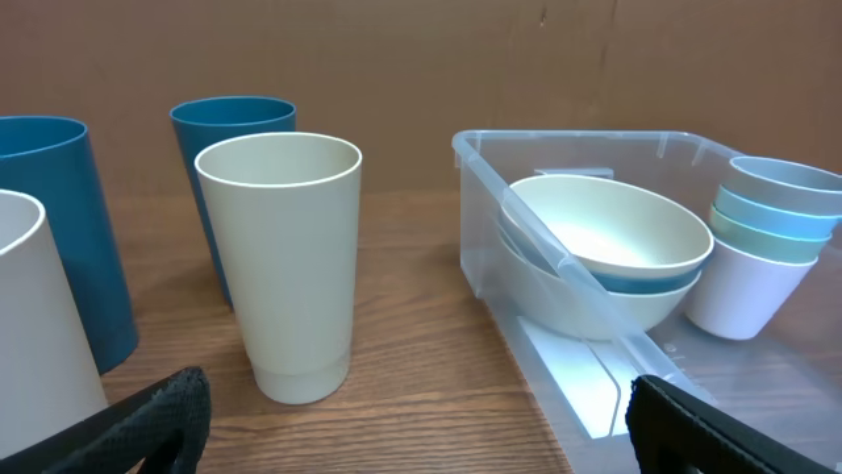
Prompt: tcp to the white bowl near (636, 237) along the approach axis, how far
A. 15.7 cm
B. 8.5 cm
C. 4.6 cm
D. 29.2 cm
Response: D.

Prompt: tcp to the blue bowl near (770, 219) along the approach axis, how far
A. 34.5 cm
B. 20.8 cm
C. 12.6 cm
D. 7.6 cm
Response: B.

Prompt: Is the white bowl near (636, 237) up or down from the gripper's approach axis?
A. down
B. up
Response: A.

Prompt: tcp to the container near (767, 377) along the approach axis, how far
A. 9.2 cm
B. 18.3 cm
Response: B.

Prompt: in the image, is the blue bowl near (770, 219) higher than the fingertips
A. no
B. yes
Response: B.

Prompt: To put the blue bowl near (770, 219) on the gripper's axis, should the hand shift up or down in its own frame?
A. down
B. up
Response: A.

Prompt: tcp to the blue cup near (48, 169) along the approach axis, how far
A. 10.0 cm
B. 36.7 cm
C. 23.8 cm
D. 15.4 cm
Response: D.

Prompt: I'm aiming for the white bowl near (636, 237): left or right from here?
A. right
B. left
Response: A.

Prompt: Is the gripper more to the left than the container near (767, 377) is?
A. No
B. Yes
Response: B.

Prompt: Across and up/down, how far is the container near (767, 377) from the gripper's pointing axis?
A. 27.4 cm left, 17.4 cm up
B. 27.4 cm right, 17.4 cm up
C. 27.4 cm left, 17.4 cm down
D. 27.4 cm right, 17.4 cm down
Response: D.

